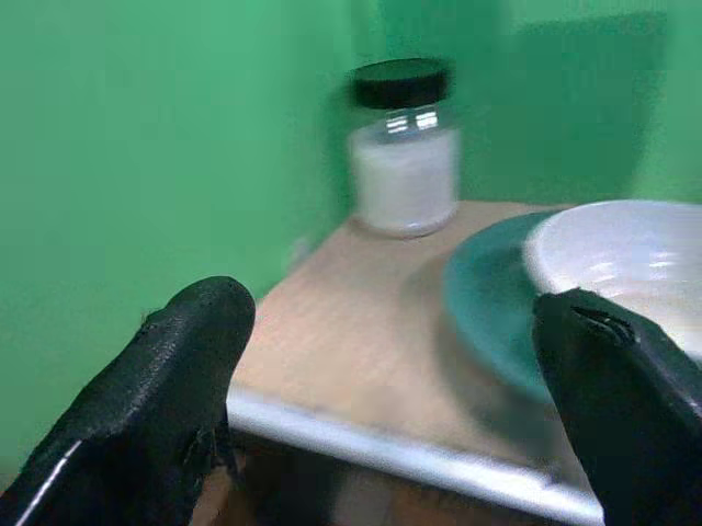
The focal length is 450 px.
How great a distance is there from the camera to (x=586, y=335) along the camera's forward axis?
0.08m

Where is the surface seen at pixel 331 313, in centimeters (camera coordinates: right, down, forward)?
(-1.7, 4.0, 34.8)

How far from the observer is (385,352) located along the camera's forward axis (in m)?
0.31

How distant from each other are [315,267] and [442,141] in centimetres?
16.1

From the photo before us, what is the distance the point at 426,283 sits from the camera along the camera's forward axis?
0.37m

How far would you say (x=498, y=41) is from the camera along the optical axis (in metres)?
0.40

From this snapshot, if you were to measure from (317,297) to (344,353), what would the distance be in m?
0.07

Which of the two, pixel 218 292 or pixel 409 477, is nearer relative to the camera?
pixel 218 292

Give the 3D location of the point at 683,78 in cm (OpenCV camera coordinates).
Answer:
(27.0, -15.1, 36.3)

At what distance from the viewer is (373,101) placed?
37.2 centimetres

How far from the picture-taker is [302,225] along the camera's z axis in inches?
15.90

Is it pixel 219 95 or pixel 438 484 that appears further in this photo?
pixel 219 95

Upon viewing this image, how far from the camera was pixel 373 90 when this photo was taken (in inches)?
14.49

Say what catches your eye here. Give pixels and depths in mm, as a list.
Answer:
- jar (405, 155): 392 mm

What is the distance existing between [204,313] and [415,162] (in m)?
0.34

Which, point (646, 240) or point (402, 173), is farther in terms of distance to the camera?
point (402, 173)

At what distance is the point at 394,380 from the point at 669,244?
206 mm

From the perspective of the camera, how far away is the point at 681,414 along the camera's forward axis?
5.9cm
